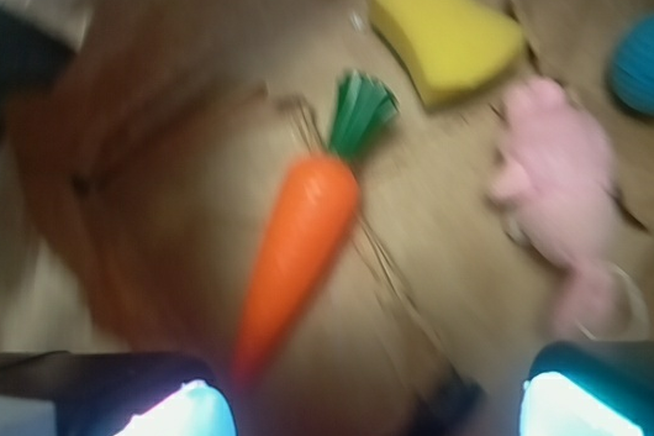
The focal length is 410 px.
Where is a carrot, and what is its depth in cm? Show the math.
Location: (316, 205)
Endpoints: (247, 382), (367, 76)
Size in pixels = √((367 - 247)² + (382 - 76)²) = 329 px
Real size ≈ 13.0 cm
Distance from the camera = focal length × real size / size in pixels = 410 × 13.0 / 329 = 16.2 cm
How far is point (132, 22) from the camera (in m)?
0.14
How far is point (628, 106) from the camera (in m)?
0.18
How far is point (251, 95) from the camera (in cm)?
17.3
